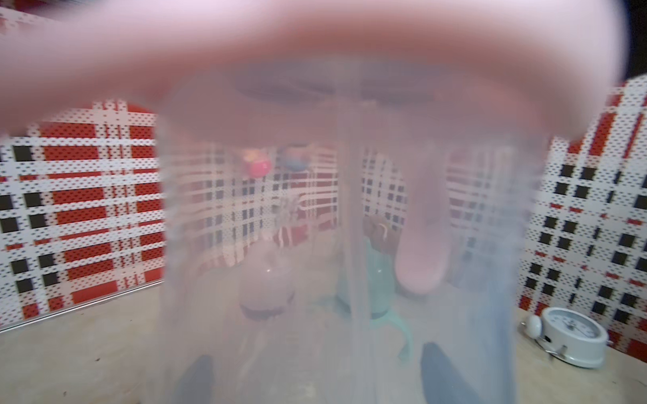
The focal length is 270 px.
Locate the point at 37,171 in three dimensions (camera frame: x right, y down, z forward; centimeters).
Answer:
(-44.1, -4.4, 40.4)

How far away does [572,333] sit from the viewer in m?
0.419

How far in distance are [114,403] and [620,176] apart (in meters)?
0.830

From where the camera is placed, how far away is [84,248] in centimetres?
47.2

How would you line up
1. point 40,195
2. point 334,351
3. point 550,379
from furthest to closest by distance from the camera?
point 40,195 → point 550,379 → point 334,351

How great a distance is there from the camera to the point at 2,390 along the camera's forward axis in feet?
0.972

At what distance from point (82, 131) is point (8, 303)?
0.934ft

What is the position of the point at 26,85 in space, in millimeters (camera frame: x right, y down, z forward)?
(-90, -33, 80)

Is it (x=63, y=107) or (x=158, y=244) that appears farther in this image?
(x=158, y=244)

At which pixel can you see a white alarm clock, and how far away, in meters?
(568,338), 0.416 meters

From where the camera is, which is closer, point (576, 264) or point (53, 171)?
point (53, 171)

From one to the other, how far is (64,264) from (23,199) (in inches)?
4.73

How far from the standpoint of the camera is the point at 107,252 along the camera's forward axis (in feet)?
1.640

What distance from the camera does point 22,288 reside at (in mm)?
423

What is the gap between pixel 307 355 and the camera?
19.3 cm

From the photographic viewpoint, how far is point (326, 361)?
191 mm

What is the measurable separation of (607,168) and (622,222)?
0.310ft

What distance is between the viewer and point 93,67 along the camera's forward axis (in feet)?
0.270
